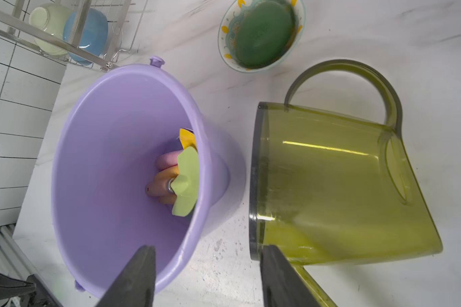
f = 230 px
Seen from the wrist camera, the lilac bucket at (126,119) is offset from the fingertips by 11.5 cm to the left.
